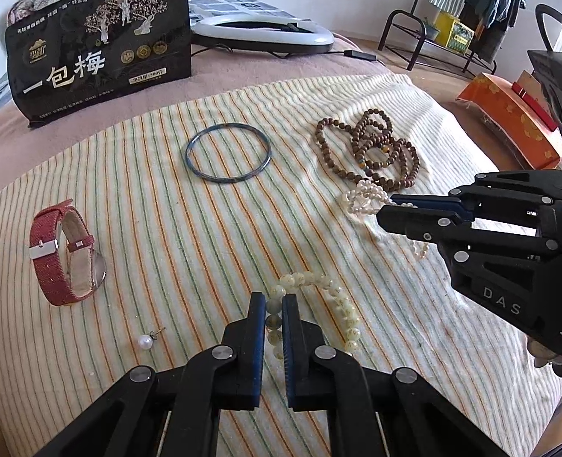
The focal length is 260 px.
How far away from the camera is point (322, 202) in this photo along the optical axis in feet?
0.62

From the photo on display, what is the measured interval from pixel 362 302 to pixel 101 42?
36.0cm

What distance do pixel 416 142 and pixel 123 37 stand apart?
1.160ft

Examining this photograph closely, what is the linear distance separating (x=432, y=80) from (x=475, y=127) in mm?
494

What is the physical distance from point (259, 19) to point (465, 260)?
1.920ft

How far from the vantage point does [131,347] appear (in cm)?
11.7

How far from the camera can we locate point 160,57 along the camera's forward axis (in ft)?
0.77

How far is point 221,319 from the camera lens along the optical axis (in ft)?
0.45

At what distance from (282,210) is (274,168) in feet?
0.14

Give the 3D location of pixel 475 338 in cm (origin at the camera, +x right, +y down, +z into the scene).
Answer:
(15.1, 8.3, 14.8)

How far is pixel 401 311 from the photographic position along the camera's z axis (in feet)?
0.51

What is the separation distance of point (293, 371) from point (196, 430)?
0.116 ft

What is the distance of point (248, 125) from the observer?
221 millimetres

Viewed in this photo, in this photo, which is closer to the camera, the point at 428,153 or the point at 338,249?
the point at 338,249

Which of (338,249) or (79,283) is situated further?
(338,249)

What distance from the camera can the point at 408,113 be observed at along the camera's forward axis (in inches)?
11.42

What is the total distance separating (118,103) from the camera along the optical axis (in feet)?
0.77

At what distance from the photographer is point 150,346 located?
0.12m

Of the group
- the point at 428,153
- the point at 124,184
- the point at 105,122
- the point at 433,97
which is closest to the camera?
the point at 124,184

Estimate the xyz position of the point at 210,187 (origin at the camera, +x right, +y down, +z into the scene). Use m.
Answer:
(-0.050, -0.029, 0.183)

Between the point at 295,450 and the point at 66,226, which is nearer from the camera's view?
the point at 295,450

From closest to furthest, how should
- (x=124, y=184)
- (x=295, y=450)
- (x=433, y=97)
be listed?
(x=295, y=450) < (x=124, y=184) < (x=433, y=97)

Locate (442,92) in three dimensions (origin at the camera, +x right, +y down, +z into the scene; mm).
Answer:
(1034, -866, 1280)
